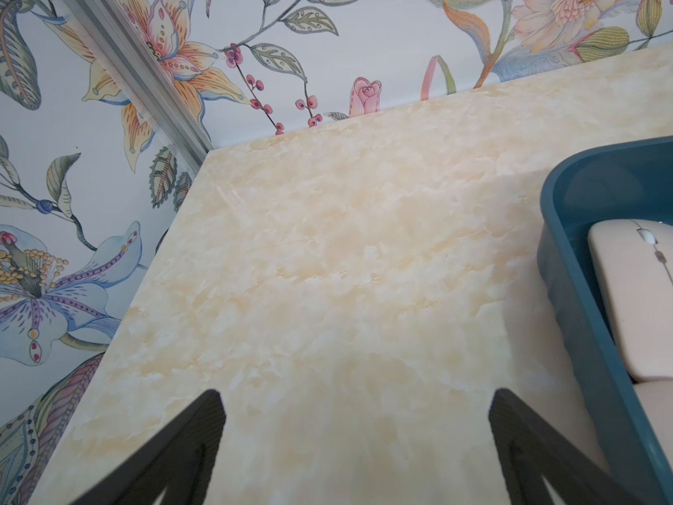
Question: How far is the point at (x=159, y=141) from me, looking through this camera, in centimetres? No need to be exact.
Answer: 43

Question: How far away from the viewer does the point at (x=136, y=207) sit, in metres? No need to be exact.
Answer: 0.38

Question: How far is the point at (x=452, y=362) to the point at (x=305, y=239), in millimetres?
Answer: 170

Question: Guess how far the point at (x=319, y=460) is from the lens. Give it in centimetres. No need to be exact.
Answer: 18

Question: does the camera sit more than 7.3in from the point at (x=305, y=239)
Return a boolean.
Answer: true

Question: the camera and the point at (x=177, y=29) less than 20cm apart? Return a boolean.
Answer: false

